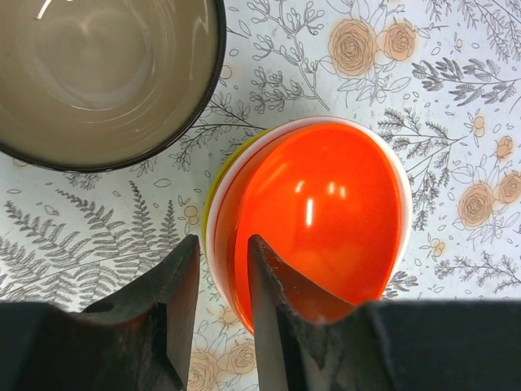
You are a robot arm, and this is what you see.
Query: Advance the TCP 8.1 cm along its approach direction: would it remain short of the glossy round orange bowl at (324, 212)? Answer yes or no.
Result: No.
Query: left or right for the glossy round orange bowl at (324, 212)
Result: Right, as far as I can tell.
